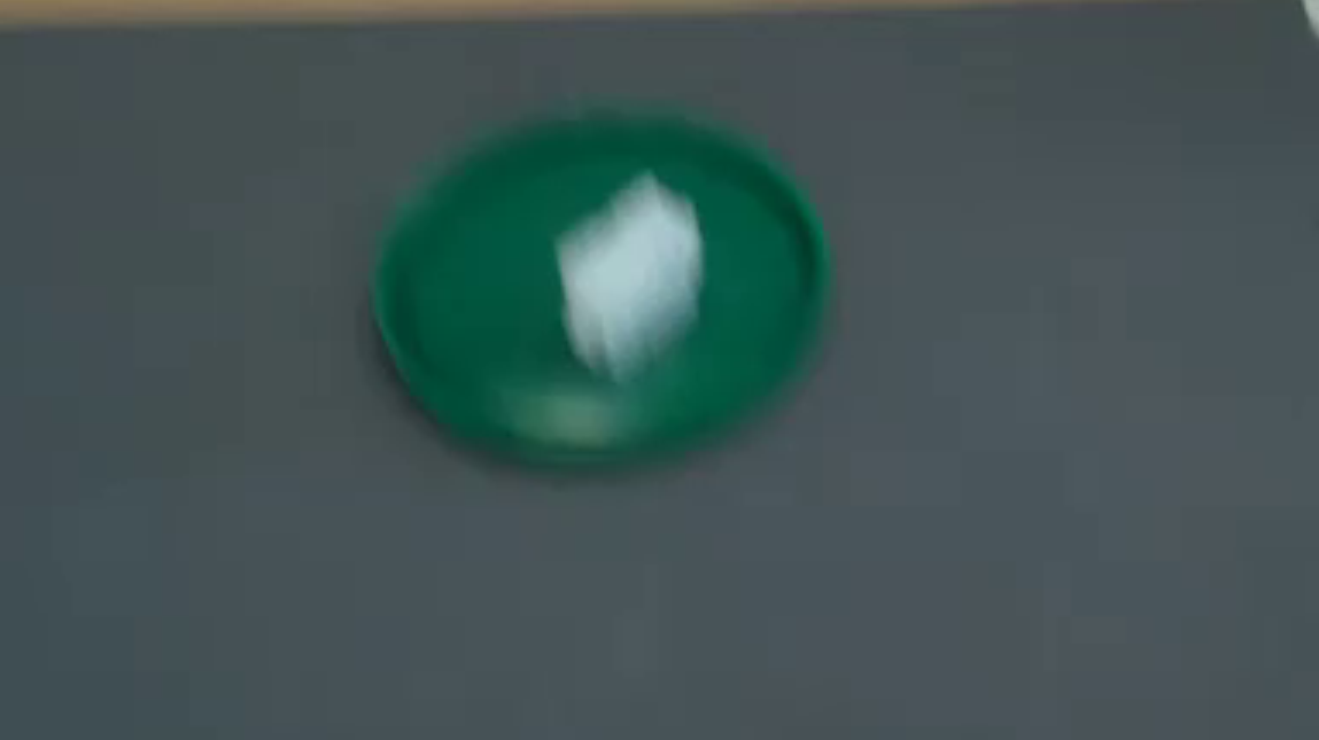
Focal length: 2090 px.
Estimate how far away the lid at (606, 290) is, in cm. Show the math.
Real size ≈ 8.9 cm
Edge pixels: (373, 290), (828, 290)
Size in pixels = 828 − 373 = 455 px
Distance from the camera = focal length × real size ÷ size in pixels = 2090 × 8.9 ÷ 455 = 40.9 cm
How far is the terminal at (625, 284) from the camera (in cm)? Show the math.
Real size ≈ 3.3 cm
Edge pixels: (566, 333), (697, 226)
Size in pixels = √((697 − 566)² + (333 − 226)²) = 169 px
Distance from the camera = focal length × real size ÷ size in pixels = 2090 × 3.3 ÷ 169 = 40.8 cm
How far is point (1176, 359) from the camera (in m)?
0.402
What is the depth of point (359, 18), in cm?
46.7
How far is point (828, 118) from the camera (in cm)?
44.2
